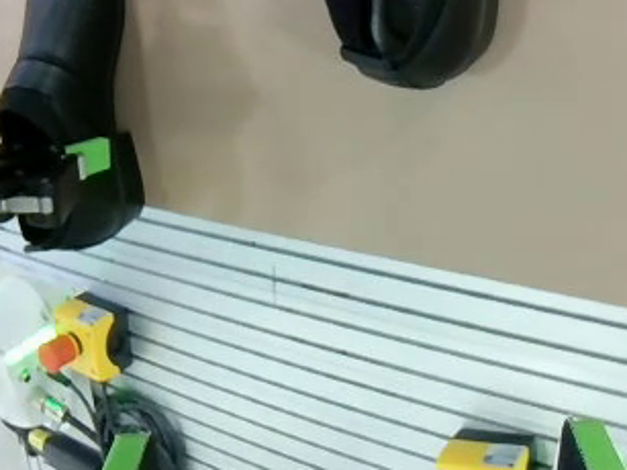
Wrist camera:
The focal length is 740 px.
Query: What is the true 3D distance from point (105, 54) to point (313, 168), in cm?
Result: 17.7 centimeters
Query: How far from the camera would you say point (141, 407) is, in cm?
Result: 88.1 centimeters
Query: Check which of point (476, 272) and point (25, 301) is farther from the camera.
Result: point (25, 301)
Query: how far away is point (211, 348) from the camera in this shot
(in cm)
Result: 79.7 centimeters
Query: does point (313, 168) sit further than 110 centimeters away from the lens
(yes/no)
Result: no
Query: Compared to point (105, 54), how much farther from the lens is point (399, 285), in cm?
Result: 12.8 centimeters
Query: How far are point (476, 272) and point (399, 285) from each other, in cm?
Result: 20.1 centimeters
Query: In the actual world, point (25, 301) is how far from point (211, 348), in cm?
Result: 28.9 centimeters
